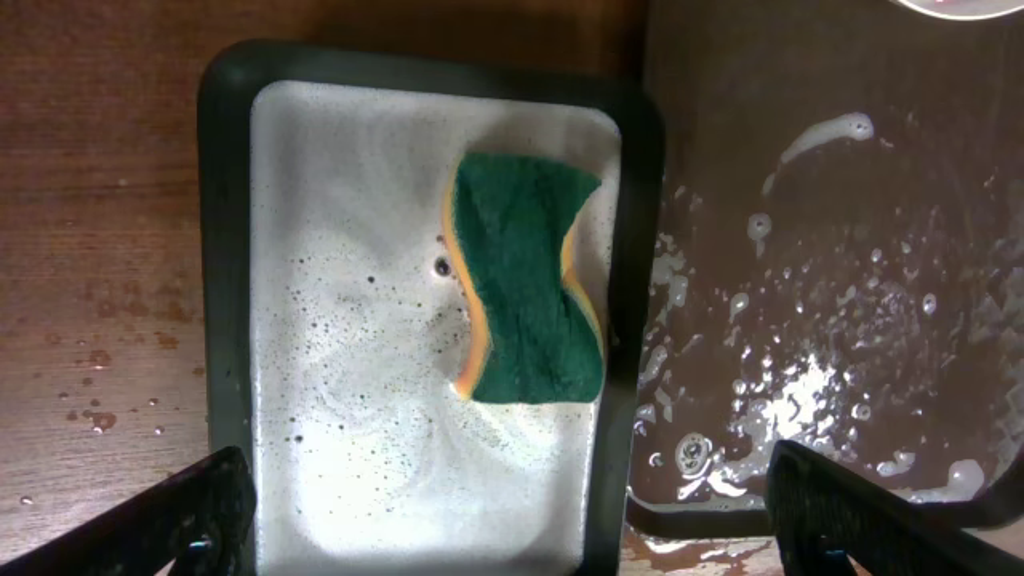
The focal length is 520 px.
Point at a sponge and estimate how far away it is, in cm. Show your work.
Pixel: (525, 280)
Opposite edges: (521, 156), (527, 402)
Apparent size = √((527 - 521)² + (402 - 156)²) = 246 px
Physical size ≈ 11.5 cm
Distance from the camera = focal length × physical size / apparent size = 520 × 11.5 / 246 = 24.3 cm
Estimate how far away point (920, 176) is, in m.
0.289
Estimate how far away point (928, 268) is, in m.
0.299
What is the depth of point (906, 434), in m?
0.315
